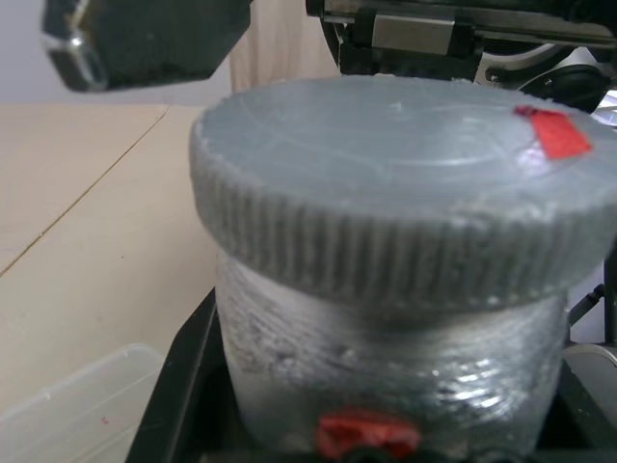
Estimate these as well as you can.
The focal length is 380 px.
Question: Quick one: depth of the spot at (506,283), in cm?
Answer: 5.1

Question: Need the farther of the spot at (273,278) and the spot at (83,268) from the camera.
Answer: spot at (83,268)

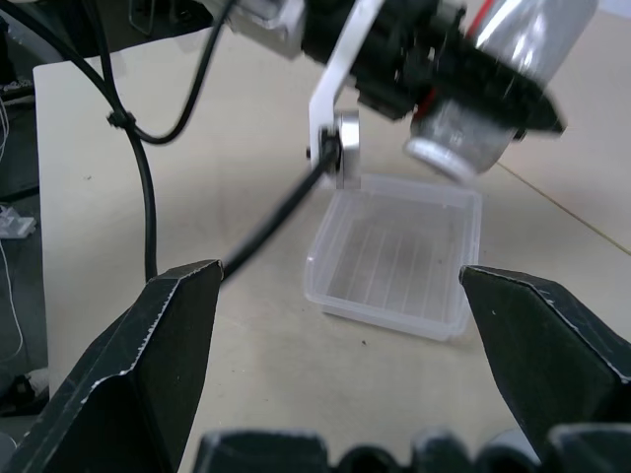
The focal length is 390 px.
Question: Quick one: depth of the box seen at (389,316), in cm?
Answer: 24.9

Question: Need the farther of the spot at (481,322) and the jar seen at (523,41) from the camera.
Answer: jar seen at (523,41)

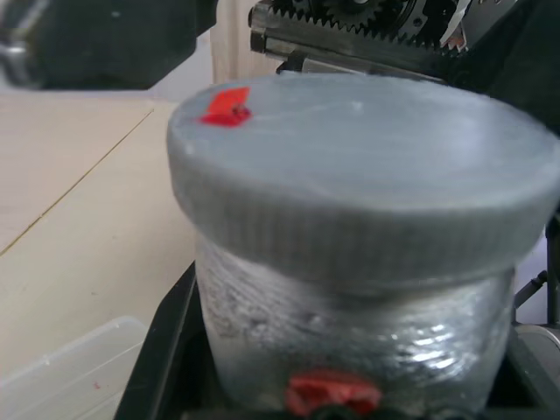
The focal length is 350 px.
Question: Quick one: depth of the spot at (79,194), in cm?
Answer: 37.4

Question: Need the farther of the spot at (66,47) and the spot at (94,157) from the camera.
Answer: spot at (94,157)

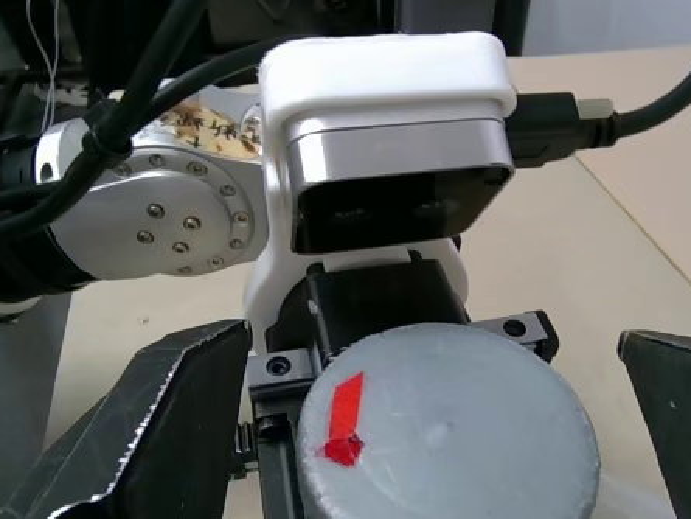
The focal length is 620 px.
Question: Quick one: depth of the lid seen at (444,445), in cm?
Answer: 9.3

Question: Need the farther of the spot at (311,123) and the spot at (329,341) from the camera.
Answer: spot at (329,341)

